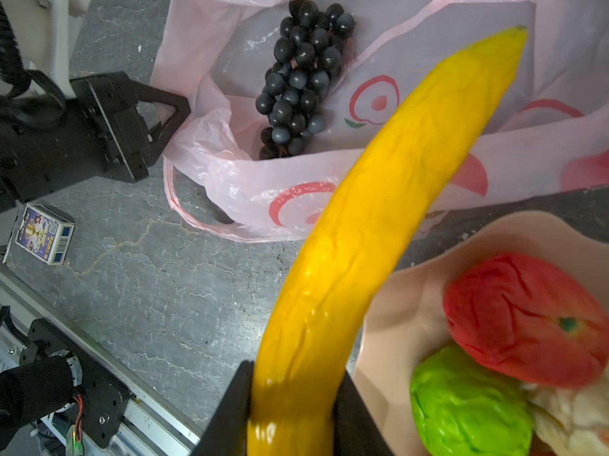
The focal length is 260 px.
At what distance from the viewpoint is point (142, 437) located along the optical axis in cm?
30.0

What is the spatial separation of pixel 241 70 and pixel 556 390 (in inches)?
14.73

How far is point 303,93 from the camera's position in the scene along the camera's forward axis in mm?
241

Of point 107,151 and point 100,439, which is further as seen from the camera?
point 100,439

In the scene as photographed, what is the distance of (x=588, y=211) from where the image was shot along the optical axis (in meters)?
0.206

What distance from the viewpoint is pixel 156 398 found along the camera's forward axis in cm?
30.0

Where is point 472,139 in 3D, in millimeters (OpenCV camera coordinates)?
(53, -26, 83)

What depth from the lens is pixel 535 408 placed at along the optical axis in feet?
0.516

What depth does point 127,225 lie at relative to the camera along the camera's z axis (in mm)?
336

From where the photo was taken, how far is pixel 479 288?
151mm

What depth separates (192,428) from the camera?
28.3 cm

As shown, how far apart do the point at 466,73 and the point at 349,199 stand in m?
0.053

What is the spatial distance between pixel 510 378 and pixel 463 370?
0.088 feet

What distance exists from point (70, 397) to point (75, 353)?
0.048 meters

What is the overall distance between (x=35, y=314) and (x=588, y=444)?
597 mm

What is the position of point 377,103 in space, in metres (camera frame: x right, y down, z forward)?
(0.071, -0.115, 0.255)

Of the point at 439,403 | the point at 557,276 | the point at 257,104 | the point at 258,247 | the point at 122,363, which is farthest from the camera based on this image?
the point at 122,363

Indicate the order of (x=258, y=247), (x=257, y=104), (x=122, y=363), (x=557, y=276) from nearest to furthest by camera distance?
(x=557, y=276) < (x=257, y=104) < (x=258, y=247) < (x=122, y=363)

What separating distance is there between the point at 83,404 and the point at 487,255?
0.467m

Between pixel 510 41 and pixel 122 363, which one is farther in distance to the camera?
pixel 122 363

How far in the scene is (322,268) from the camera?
0.073m

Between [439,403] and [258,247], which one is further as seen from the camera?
[258,247]

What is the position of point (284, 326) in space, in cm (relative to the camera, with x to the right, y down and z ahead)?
(-0.6, 2.6, 7.3)
